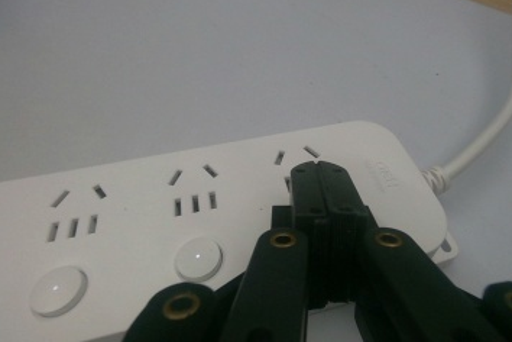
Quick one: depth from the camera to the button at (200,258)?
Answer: approximately 10.0 centimetres
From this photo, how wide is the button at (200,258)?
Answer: approximately 1.5 centimetres
